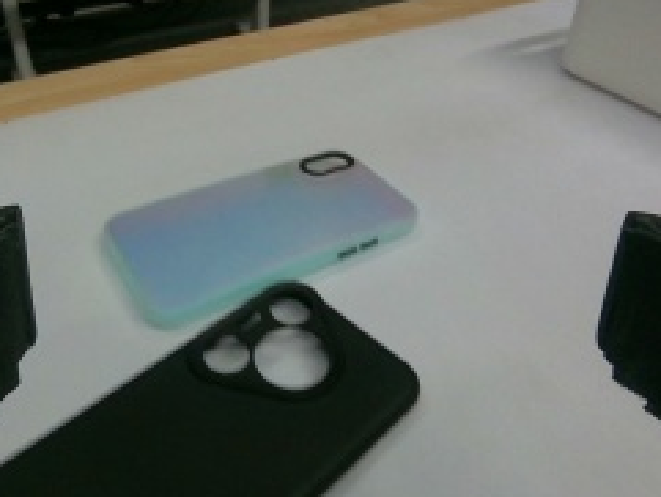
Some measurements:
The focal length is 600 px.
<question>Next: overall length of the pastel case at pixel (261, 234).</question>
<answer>0.148 meters, roughly.</answer>
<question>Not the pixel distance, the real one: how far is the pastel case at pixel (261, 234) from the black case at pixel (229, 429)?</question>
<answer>approx 0.105 meters</answer>
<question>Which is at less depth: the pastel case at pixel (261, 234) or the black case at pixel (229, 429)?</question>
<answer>The black case is closer to the camera.</answer>
